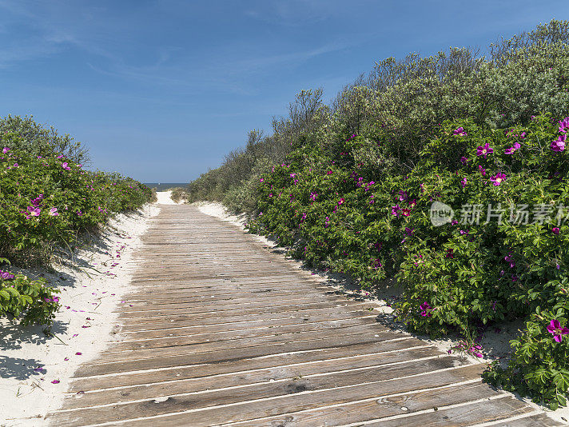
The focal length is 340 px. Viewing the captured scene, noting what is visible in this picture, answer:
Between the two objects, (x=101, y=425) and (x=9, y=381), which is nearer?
(x=101, y=425)

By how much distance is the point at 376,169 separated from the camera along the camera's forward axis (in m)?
6.81

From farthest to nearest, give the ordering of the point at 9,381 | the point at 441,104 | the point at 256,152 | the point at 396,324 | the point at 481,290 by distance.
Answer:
the point at 256,152 → the point at 441,104 → the point at 396,324 → the point at 481,290 → the point at 9,381

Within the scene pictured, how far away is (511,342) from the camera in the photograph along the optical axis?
2.96 m

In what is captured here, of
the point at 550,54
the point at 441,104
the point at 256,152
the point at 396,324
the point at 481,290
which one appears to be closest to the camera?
the point at 481,290

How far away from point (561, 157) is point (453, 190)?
3.80 ft

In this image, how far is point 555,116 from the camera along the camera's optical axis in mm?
5049

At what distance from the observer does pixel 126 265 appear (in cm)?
757

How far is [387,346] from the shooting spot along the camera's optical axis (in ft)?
12.8

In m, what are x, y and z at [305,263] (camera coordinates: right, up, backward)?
(0.51, -1.20, -8.03)

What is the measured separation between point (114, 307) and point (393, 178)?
499 centimetres

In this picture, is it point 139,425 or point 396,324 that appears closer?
point 139,425

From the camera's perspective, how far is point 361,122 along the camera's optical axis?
359 inches

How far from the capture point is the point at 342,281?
21.8 ft

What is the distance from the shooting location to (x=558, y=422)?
2.58 metres

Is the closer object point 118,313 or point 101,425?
point 101,425

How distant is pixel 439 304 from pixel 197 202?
28.3m

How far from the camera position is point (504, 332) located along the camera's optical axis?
395cm

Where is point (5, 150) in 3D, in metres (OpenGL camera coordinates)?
(-4.92, 1.11, -5.97)

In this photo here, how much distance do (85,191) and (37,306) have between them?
13.6 ft

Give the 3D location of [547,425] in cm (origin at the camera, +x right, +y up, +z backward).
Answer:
(202, -163, -255)

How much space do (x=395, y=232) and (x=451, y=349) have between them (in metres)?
1.97

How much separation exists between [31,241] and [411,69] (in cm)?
1378
